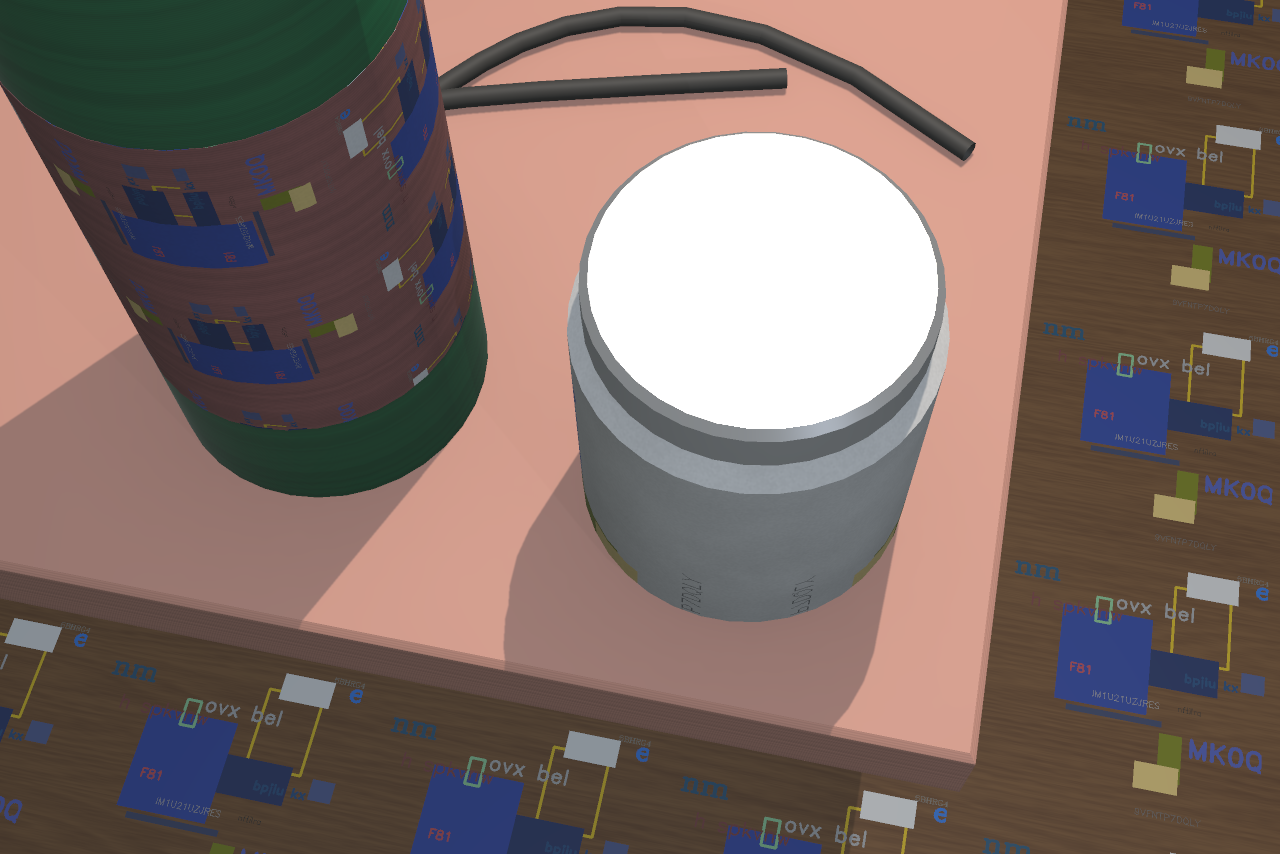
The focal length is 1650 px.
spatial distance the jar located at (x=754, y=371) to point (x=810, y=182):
5cm
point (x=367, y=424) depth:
42cm
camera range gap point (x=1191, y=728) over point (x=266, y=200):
79cm
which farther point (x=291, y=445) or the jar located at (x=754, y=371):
point (x=291, y=445)
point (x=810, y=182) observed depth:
37cm
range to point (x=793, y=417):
34cm
